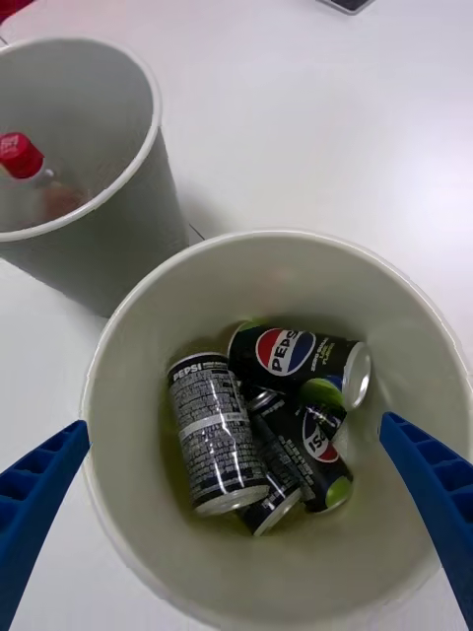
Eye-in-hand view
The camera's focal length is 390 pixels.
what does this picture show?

it shows a blue gripper over a pale bin of dark pepsi cans, with a gray bin holding a red-capped bottle beside it.

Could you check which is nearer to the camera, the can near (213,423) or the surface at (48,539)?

the can near (213,423)

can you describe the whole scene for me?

two round bins stand on a white surface, seen from above. the nearer one holds several dark pepsi cans, and the other has a clear bottle with a red cap in it. blue gripper fingers show at the left and right edges.

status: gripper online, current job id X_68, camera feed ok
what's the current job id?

the current job id is X_68.

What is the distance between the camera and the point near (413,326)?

229 millimeters

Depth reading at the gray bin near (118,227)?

307 millimeters

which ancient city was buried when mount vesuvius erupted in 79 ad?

pompeii was buried by the eruption, along with nearby towns like herculaneum.

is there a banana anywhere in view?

no, there's no banana

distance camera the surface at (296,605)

185 millimeters

